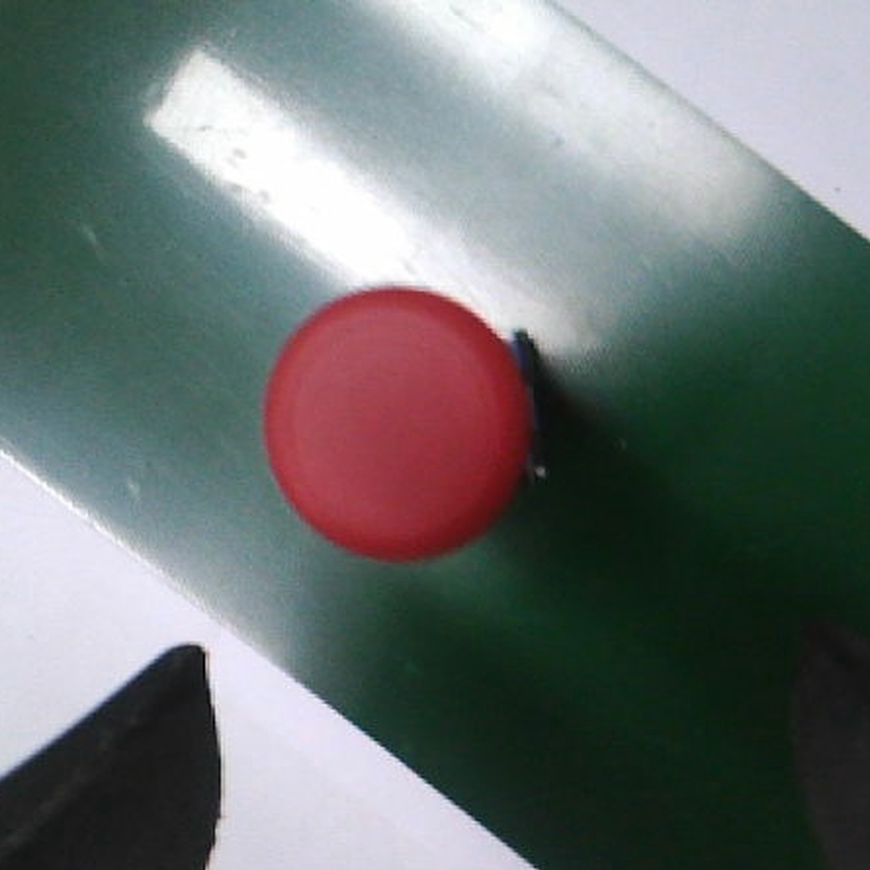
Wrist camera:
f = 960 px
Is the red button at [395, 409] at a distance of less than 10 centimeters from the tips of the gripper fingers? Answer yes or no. yes
